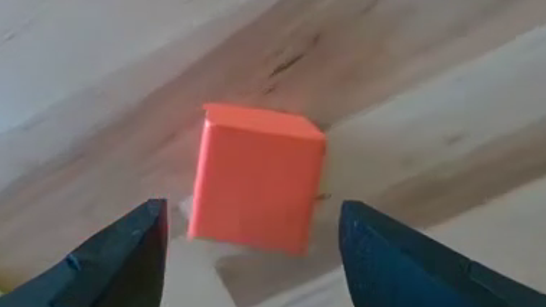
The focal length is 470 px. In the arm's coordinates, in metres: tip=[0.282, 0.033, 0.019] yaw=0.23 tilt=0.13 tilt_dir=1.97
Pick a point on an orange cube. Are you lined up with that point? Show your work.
Orange cube: pixel (262, 146)
Spot straight below the gripper: (260, 214)
Offset right in the picture ≈ 0.000 m
Offset up in the picture ≈ 0.017 m
Picture right, in the arm's axes = (cos(yaw), sin(yaw)) = (cos(0.23), sin(0.23)) = (0.974, 0.228)
Picture up, in the arm's axes = (-sin(yaw), cos(yaw)) = (-0.228, 0.974)
Move = offset right × picture right + offset up × picture up = 0.000 × (0.974, 0.228) + 0.017 × (-0.228, 0.974) = (-0.004, 0.017) m
Target = tip + move = (0.282, 0.033) + (-0.004, 0.017) = (0.278, 0.050) m
Length of the move = √((-0.004)² + 0.017²) = 0.017 m
Lined up (within 0.02 m)? 0.017 < 0.02, so yes
